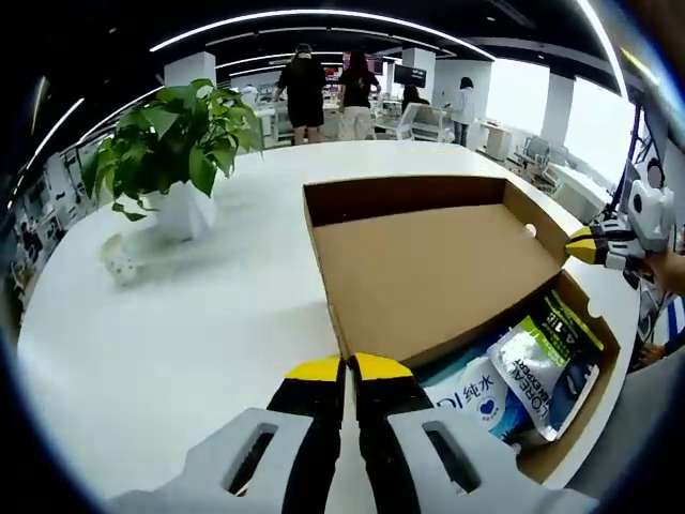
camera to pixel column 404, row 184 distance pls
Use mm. 230
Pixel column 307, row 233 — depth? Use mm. 388
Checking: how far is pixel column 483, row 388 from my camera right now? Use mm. 155
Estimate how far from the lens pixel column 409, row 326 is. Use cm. 15.9
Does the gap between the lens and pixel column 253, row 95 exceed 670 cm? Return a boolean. false
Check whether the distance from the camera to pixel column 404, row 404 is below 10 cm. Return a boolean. true
